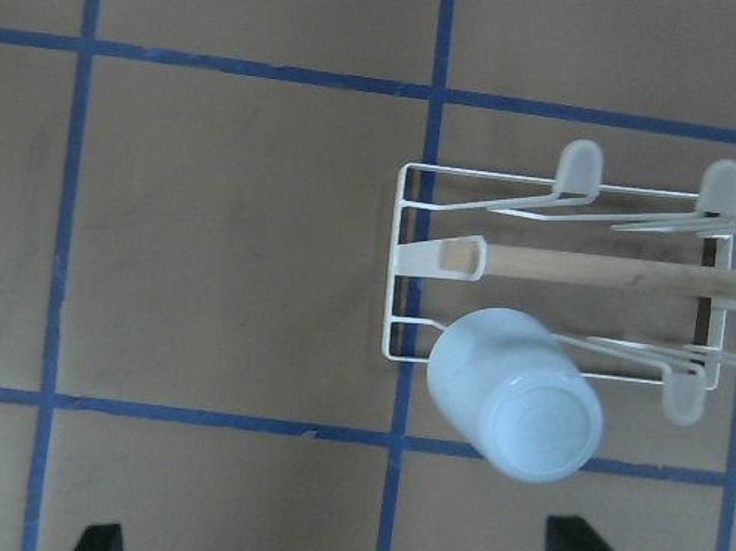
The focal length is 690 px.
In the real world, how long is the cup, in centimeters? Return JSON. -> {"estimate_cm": 9.9}
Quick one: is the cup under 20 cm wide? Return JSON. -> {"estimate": true}
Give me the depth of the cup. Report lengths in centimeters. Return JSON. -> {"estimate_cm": 32.2}
